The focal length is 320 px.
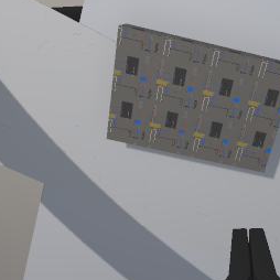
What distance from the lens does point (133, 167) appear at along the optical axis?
465mm

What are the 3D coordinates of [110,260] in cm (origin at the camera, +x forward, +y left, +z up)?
(55.1, 3.9, -19.3)

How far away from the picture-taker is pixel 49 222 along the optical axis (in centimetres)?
54.5

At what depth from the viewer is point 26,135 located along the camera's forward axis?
1.591 ft

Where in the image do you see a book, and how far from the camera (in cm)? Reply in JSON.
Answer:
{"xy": [196, 98], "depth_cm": 36.9}

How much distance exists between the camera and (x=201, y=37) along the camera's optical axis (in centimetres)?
36.7

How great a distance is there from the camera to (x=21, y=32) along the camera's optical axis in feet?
1.391

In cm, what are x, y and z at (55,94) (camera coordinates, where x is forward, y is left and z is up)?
(44.8, 10.2, 6.0)

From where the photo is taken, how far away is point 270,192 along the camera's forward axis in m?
0.426

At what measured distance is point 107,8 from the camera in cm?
38.4

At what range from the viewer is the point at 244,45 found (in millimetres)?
356
